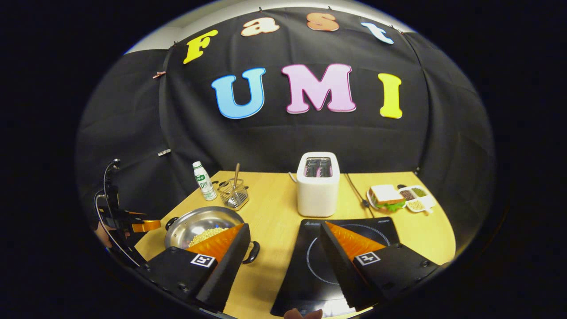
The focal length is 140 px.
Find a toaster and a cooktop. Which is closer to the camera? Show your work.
Toaster: at (317, 183), depth ≈ 37.6 cm
Cooktop: at (319, 255), depth ≈ 25.6 cm
Comparison: 25.6 < 37.6
Closer: cooktop
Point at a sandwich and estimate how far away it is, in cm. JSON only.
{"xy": [385, 196], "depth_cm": 39.2}
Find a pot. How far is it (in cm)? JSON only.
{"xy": [204, 225], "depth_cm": 37.4}
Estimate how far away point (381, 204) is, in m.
0.380
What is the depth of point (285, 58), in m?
0.586
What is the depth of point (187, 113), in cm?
67.4
